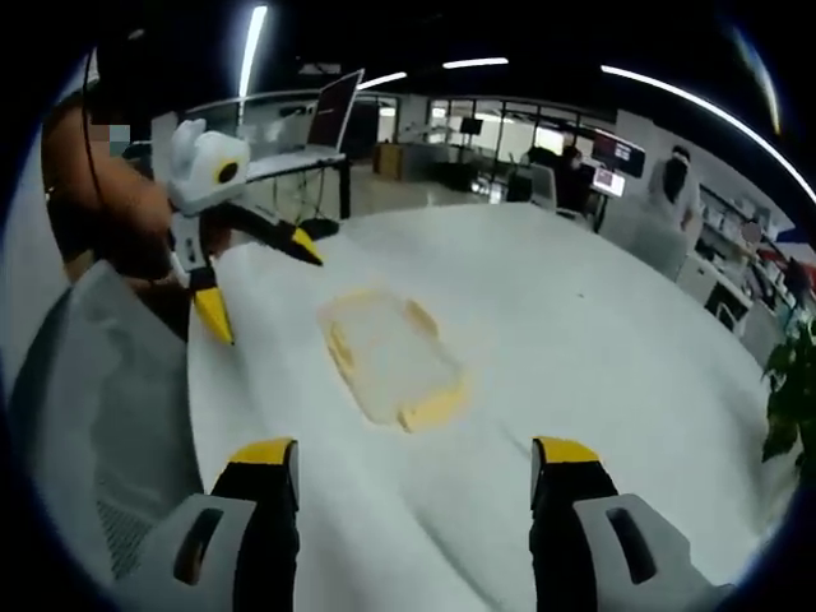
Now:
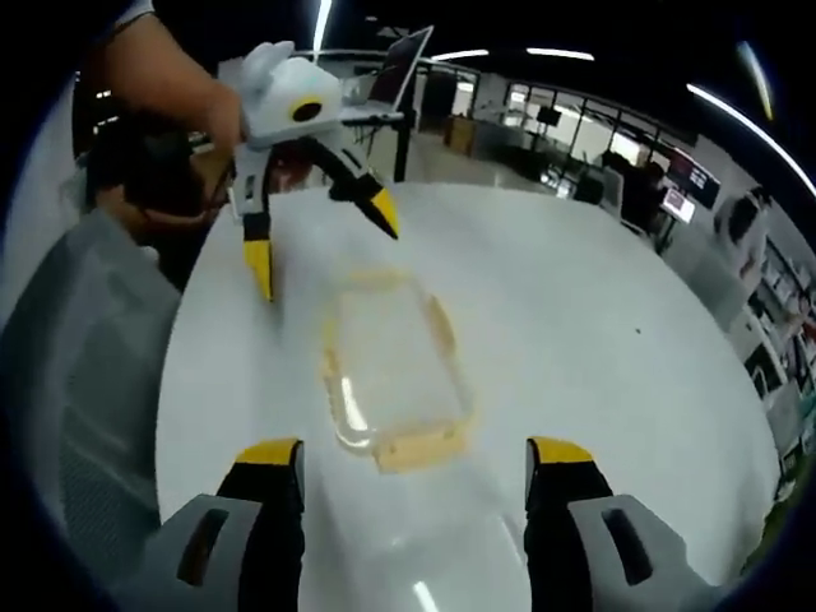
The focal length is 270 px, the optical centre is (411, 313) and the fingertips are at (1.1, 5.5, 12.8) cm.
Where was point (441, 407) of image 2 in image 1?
[439, 377]
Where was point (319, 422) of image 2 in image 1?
[347, 408]
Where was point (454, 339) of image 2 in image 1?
[436, 328]
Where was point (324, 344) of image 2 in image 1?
[333, 352]
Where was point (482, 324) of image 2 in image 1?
[453, 315]
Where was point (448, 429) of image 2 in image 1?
[449, 391]
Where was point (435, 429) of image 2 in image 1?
[439, 393]
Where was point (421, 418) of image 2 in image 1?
[426, 388]
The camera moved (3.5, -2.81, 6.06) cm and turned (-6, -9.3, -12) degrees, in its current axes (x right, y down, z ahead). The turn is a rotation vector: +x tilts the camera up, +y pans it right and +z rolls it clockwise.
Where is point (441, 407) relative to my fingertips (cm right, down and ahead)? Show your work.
In image 1: (439, 377)
Lens distortion: small
With the camera's turn undone = (439, 377) rotated by (6, 9.3, 12) degrees = (472, 358)
Disparity in y = 358 - 407 = -49 px
Pixels from centre = 358 - 313 = 45 px
Depth = (focal length × move down - pixels from centre × move ahead) / disparity = (270 × (-2.81) - 45 × 6.06) / (-49) = (-758.7 - 272.7) / (-49) = -1031.4 / (-49) = 21.0 cm
Right of the camera ≈ 2.5 cm
Down from the camera ≈ 7.7 cm
From the fingertips = (right, down, depth) - fingertips = (2.5, 7.7, 21.0) - (1.1, 5.5, 12.8) = (1.4, 2.2, 8.2) cm
Between the fingers? no
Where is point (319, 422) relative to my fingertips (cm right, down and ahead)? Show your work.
In image 1: (347, 408)
Lens distortion: small
With the camera's turn undone = (347, 408) rotated by (6, 9.3, 12) degrees = (379, 365)
Disparity in x = 379 - 319 = 60 px
Pixels from centre = 379 - 411 = -32 px
Depth = (focal length × move right - pixels from centre × move ahead) / disparity = (270 × 3.5 - (-32) × 6.06) / 60 = (945 - (-193.92)) / 60 = 1138.92 / 60 = 19.0 cm
Right of the camera ≈ -7.2 cm
Down from the camera ≈ 8.5 cm
From the fingertips = (right, down, depth) - fingertips = (-7.2, 8.5, 19.0) - (1.1, 5.5, 12.8) = (-8.3, 3.0, 6.2) cm
Between the fingers? no
